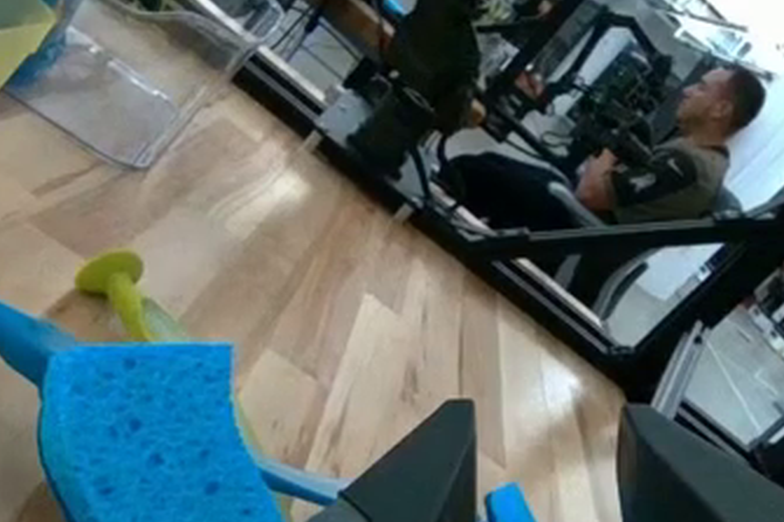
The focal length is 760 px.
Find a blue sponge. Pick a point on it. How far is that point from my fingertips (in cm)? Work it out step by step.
Where the fingertips would meet: at (562, 442), depth ≈ 11.0 cm
Blue sponge: at (150, 471), depth ≈ 24.5 cm
Forward = object depth - fingertip depth = 24.5 - 11.0 = 13.5 cm
Right of the fingertips ≈ -12.1 cm
Down from the fingertips ≈ 3.3 cm
Straight-line distance = √(forward² + right² + down²) = √(13.5² + (-12.1)² + 3.3²) = 18.4 cm
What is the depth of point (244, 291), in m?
0.407
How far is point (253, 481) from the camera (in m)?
0.272
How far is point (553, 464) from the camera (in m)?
0.548
